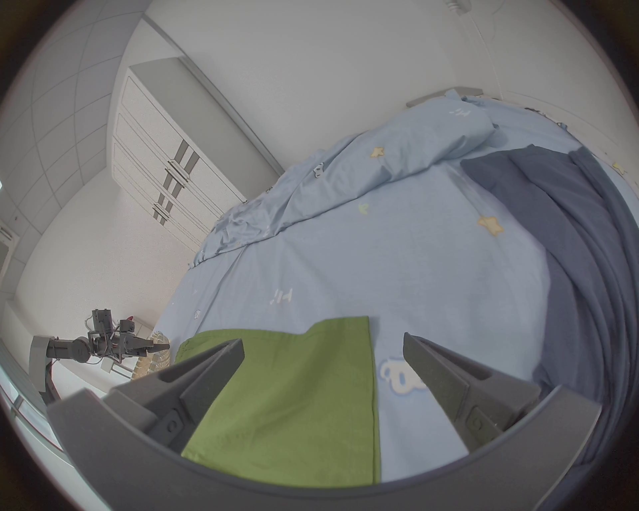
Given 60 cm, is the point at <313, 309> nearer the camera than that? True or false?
True.

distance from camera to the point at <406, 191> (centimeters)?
28.6 cm.

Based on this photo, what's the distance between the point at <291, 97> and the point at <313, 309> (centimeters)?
144.5 cm.

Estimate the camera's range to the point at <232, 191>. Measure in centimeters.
113.6 cm.

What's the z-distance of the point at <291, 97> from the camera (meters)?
0.975 m.

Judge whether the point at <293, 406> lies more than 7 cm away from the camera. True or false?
True.

